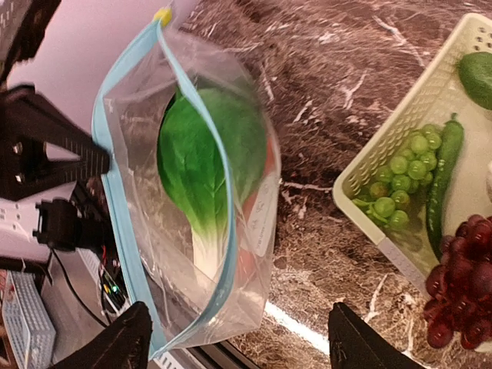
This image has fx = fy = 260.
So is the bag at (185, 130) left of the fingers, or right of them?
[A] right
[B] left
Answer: B
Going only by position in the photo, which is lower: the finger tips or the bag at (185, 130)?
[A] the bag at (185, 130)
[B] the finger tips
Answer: B
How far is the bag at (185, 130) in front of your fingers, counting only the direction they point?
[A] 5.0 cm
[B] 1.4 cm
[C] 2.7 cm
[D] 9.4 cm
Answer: D
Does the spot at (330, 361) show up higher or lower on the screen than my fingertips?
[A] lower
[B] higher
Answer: A
